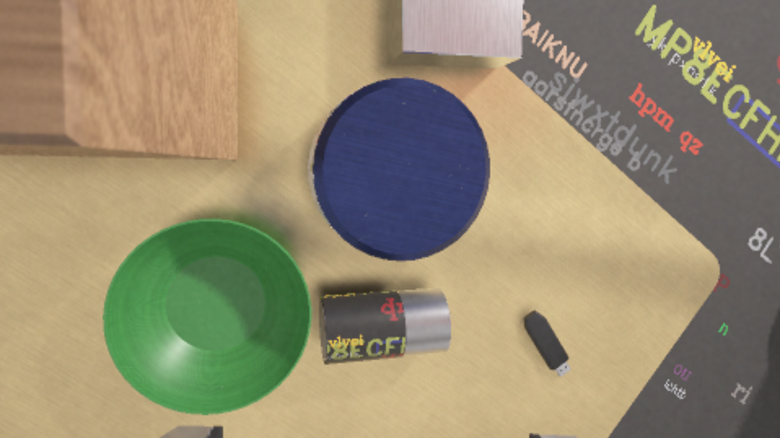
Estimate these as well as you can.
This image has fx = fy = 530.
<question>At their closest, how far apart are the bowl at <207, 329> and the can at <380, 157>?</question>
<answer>2.3 cm.</answer>
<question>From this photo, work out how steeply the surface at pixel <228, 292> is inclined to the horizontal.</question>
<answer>0 degrees.</answer>
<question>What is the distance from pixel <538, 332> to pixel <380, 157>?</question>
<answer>14.0 cm.</answer>
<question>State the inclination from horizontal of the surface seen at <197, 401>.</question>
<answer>60 degrees.</answer>
